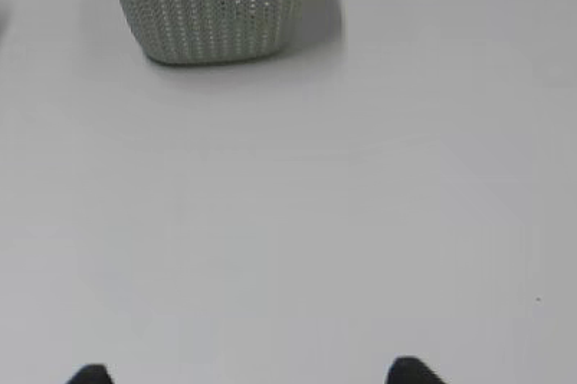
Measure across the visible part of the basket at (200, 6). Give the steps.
Physical size ≈ 12.7 cm
Opposite edges: (123, 7), (300, 7)
Apparent size = 300 − 123 = 177 px
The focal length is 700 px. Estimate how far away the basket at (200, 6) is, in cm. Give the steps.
Depth = focal length × physical size ÷ apparent size = 700 × 12.7 ÷ 177 = 50.2 cm
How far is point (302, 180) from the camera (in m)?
0.460
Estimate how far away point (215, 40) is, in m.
0.519
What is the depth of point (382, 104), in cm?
50.4
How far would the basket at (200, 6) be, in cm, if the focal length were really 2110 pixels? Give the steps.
Depth = focal length × physical size ÷ apparent size = 2110 × 12.7 ÷ 177 = 151.4 cm
